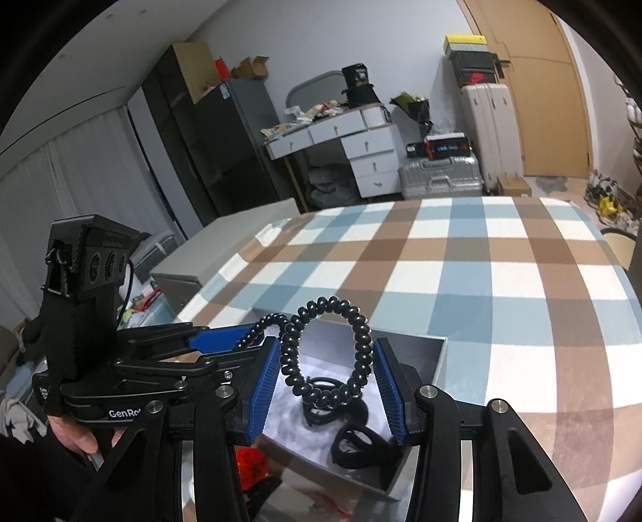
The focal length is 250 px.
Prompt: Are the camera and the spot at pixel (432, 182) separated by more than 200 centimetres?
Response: No.

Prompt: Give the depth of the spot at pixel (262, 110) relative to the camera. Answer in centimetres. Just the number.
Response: 173.3

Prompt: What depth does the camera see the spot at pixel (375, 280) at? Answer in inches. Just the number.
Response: 12.2

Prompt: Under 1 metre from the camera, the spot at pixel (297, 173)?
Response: No.

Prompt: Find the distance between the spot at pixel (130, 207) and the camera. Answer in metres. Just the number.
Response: 2.323

